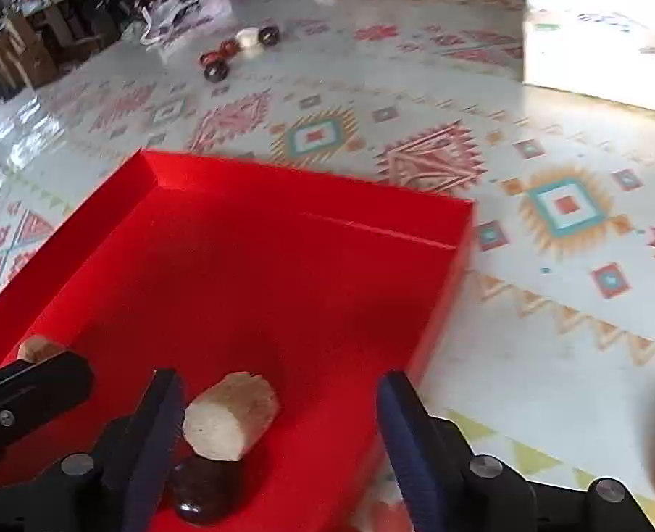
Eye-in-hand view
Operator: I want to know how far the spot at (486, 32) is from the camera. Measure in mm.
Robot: 405 mm.
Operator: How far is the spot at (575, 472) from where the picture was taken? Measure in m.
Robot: 0.141 m.
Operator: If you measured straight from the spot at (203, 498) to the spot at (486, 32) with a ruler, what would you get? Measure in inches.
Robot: 18.7 in.
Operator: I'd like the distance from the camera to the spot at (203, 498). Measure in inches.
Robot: 5.5 in.
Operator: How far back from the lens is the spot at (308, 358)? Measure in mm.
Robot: 195 mm.
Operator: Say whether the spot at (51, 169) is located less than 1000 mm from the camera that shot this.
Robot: Yes.
